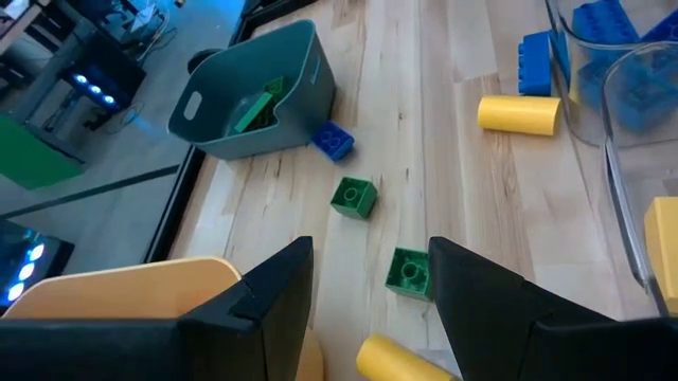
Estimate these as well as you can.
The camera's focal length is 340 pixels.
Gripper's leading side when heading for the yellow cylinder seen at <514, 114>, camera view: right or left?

Right

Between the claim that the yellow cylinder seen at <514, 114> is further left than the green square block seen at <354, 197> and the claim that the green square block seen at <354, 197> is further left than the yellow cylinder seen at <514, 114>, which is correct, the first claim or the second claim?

The second claim

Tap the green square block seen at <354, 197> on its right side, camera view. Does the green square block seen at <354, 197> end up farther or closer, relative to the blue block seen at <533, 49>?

Farther

